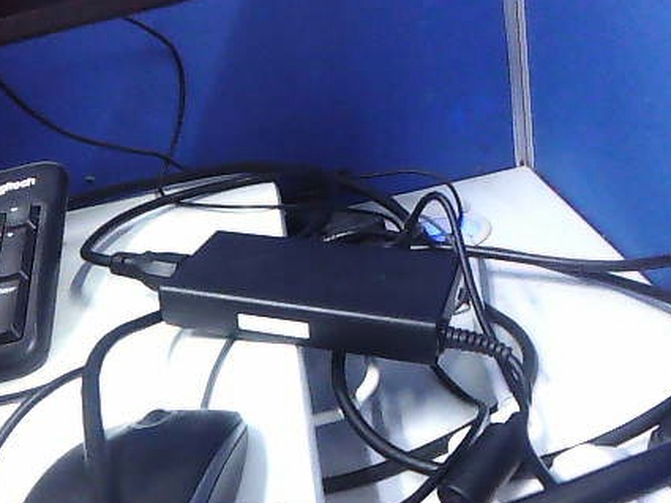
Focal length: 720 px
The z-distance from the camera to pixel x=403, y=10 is 535 mm.
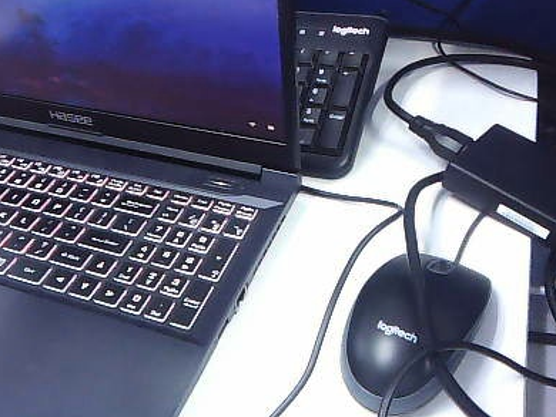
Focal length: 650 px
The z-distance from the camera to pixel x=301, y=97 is 496 mm.
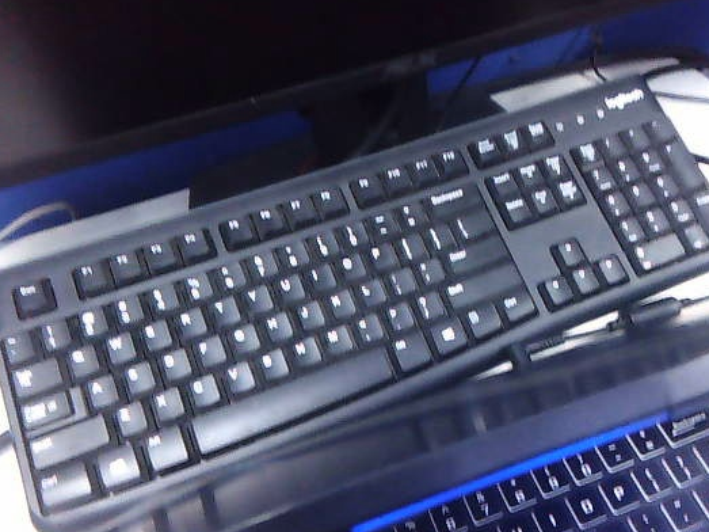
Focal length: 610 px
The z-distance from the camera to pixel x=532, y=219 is 386 mm.
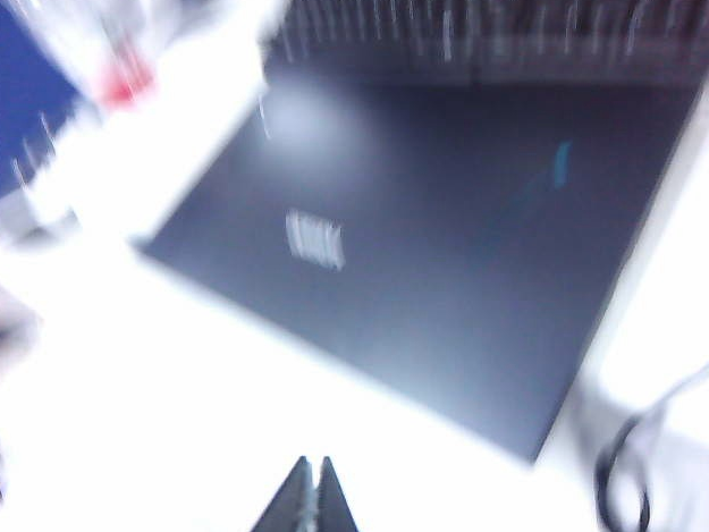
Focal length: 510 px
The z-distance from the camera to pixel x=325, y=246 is 337 mm.
